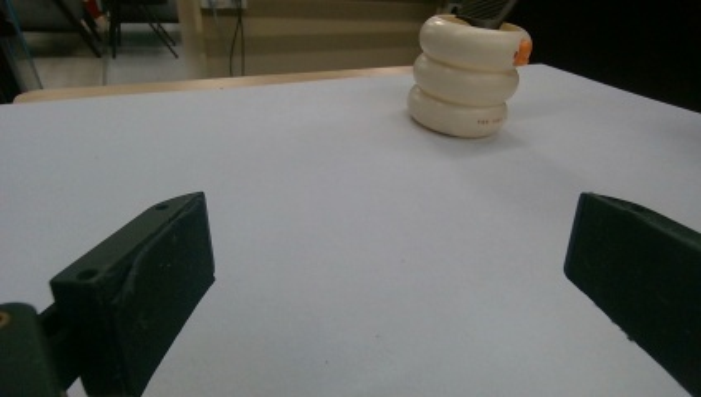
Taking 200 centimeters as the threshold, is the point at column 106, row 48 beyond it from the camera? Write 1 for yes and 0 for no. 1
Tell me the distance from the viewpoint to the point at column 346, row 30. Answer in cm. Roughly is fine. It's 165 centimeters away.
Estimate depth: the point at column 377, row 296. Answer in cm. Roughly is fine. About 18 centimeters.
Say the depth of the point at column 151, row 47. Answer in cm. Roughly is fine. 297 centimeters from the camera.
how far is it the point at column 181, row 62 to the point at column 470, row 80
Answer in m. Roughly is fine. It's about 2.91 meters.
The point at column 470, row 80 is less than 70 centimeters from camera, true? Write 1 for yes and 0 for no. 1
